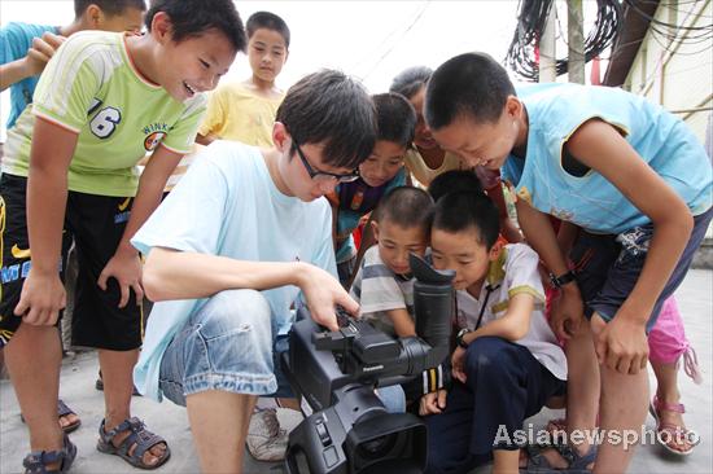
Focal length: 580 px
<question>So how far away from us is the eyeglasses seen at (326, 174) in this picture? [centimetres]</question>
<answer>About 123.9 cm</answer>
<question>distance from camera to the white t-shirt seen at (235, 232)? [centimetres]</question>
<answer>About 129.2 cm</answer>
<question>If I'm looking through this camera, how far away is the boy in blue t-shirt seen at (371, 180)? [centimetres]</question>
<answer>About 175.8 cm</answer>
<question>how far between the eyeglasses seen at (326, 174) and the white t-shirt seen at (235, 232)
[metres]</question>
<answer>About 0.247 m</answer>
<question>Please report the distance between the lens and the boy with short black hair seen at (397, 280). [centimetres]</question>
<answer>About 165.1 cm</answer>
